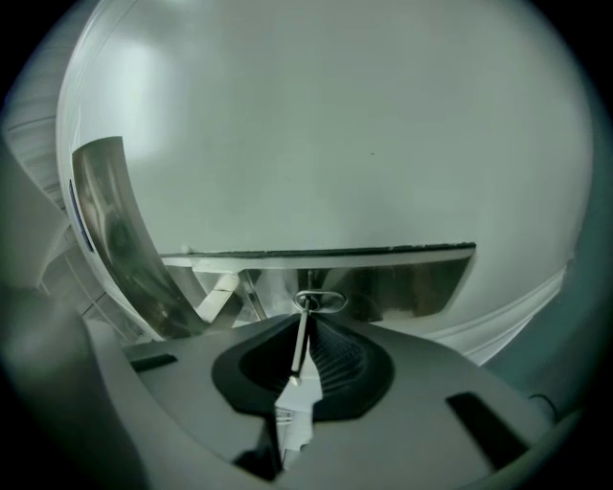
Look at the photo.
Q1. Depth reading at the little round keyhole located at (321, 301)? Roughly is fine. Reply in plain English.
A1. From where the picture was taken, the little round keyhole located at (321, 301) is about 12 centimetres away.

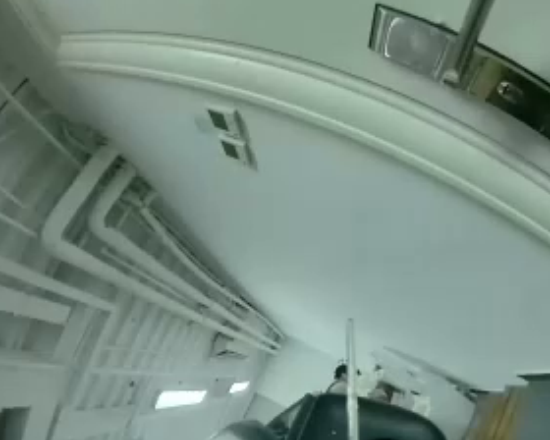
Q2. Depth reading at pixel (165, 87)? Roughly is fine. Reply in plain English.
A2. From where the picture was taken, pixel (165, 87) is about 81 centimetres away.

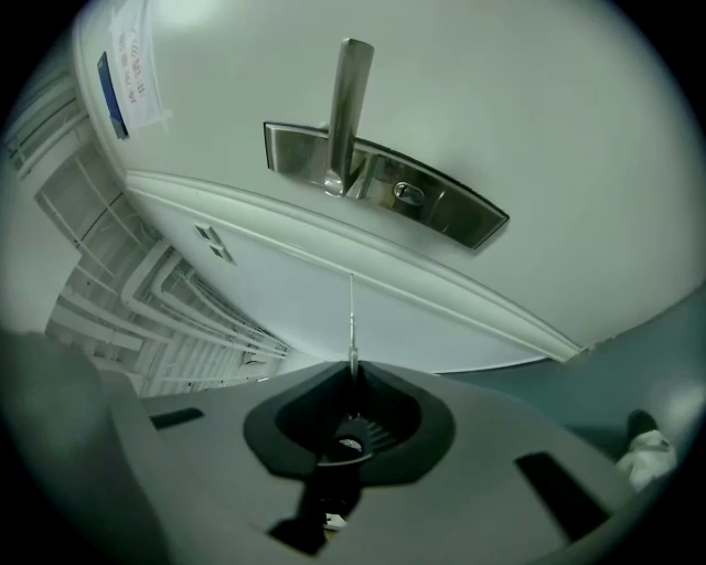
Q3. Depth reading at the lock plate located at (387, 188)? Roughly is fine. Reply in plain English.
A3. From where the picture was taken, the lock plate located at (387, 188) is about 19 centimetres away.

